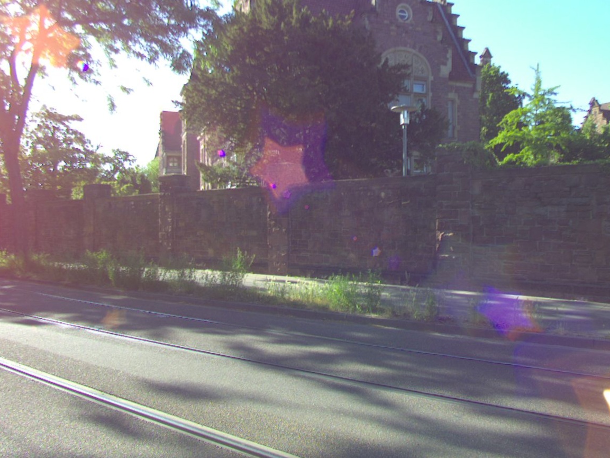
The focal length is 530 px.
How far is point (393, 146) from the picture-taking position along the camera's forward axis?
19160 mm

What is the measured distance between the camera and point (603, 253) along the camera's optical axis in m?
8.71

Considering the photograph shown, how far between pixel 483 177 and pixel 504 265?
167 cm

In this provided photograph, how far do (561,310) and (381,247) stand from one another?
4274 millimetres

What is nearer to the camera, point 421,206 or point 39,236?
point 421,206

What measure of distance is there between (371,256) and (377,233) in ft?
1.69

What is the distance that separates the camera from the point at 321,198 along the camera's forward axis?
499 inches

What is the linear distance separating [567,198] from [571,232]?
0.59 meters

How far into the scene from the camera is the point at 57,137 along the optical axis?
4650cm

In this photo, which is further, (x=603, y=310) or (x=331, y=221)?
(x=331, y=221)

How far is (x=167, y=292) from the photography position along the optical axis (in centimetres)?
1103

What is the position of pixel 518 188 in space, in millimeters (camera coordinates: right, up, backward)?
(3958, 725, -9594)

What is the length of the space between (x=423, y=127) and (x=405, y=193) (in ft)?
29.1

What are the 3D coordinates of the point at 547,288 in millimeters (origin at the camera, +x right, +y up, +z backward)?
(4290, -1012, -9182)

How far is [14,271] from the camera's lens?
51.5ft

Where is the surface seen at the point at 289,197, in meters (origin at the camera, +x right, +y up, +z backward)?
(-0.39, 0.77, -13.24)

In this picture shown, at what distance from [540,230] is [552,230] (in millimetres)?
198

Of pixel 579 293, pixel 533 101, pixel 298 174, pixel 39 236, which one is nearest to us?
pixel 579 293

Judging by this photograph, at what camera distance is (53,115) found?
45.9m

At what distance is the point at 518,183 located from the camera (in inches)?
376

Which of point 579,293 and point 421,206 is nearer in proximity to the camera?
point 579,293

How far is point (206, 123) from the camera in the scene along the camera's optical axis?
62.9 ft

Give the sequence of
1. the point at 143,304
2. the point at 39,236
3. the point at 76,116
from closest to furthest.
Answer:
the point at 143,304 → the point at 39,236 → the point at 76,116
